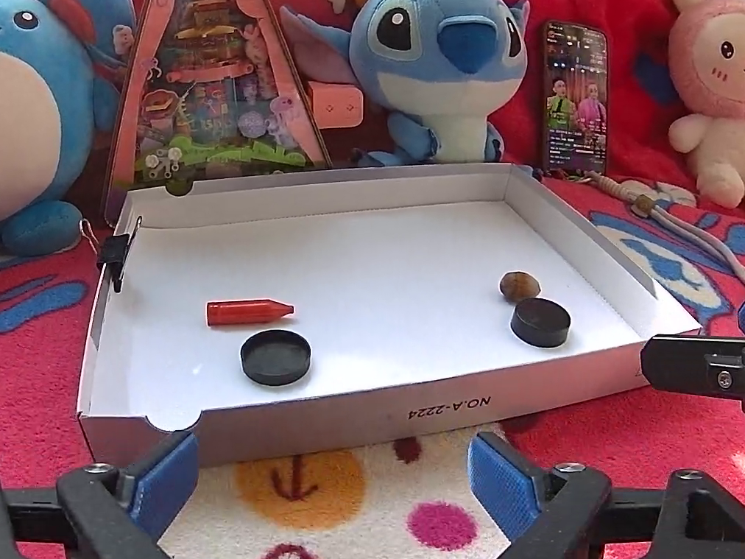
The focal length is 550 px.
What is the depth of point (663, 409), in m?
0.242
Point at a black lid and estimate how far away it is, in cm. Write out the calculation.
Pixel: (276, 359)
Opposite edges: (241, 358), (311, 358)
Size in the image = 311 − 241 = 70 px
True size ≈ 3.3 cm
Distance from the camera = focal length × true size ÷ size in the image = 550 × 3.3 ÷ 70 = 25.9 cm
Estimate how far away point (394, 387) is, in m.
0.205
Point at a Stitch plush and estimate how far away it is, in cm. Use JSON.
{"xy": [444, 64], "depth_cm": 36.1}
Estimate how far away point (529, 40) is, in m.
0.472
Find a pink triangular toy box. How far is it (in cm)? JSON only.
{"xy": [216, 86], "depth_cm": 36.4}
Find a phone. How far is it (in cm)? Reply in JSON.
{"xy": [576, 101], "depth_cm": 48.6}
